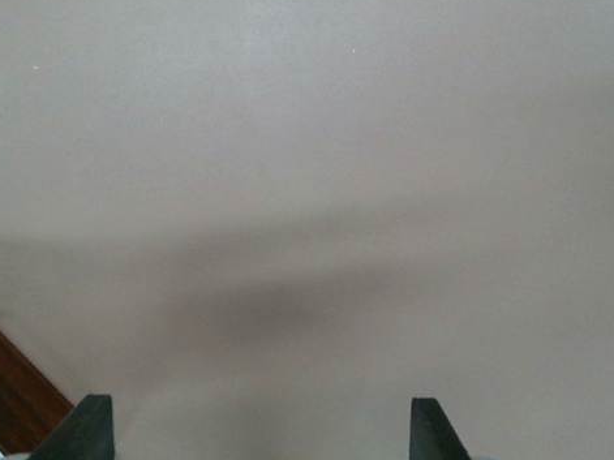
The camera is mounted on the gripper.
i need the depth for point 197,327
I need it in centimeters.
~60.1 cm
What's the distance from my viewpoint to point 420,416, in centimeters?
~14.5 cm
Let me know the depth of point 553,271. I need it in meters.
~0.603 m
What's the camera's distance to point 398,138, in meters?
~0.550 m
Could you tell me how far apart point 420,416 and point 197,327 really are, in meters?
~0.488 m
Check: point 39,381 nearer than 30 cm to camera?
no
